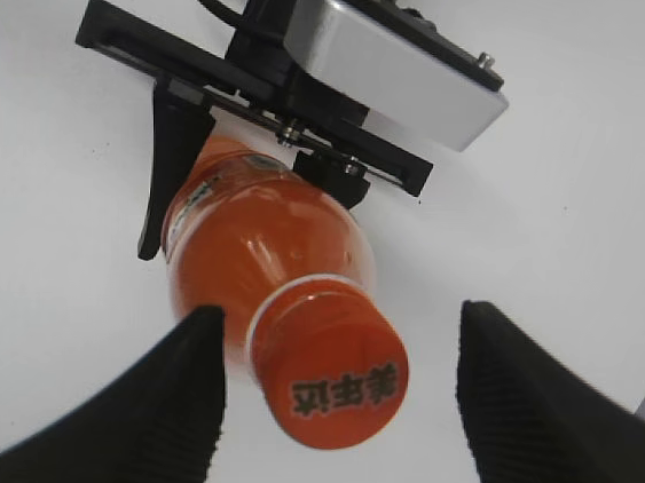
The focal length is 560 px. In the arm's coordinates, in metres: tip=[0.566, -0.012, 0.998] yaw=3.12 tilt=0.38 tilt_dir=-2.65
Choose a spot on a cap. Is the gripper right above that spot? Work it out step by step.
Cap: at (339, 390)
Spot straight below the gripper: (346, 348)
Error right in the picture ~ -0.006 m
Error up in the picture ~ -0.002 m
Picture right, in the arm's axes = (cos(yaw), sin(yaw)) = (cos(3.12), sin(3.12)) = (-1.000, 0.022)
Picture up, in the arm's axes = (-sin(yaw), cos(yaw)) = (-0.022, -1.000)
Move = error right * picture right + error up * picture up = -0.006 * (-1.000, 0.022) + (-0.002) * (-0.022, -1.000) = (0.006, 0.002) m
Target = tip + move = (0.566, -0.012) + (0.006, 0.002) = (0.572, -0.010) m
Distance to move = sqrt(0.006**2 + 0.002**2) = 0.006 m
Lined up (within 0.02 m)? 0.006 < 0.02, so yes
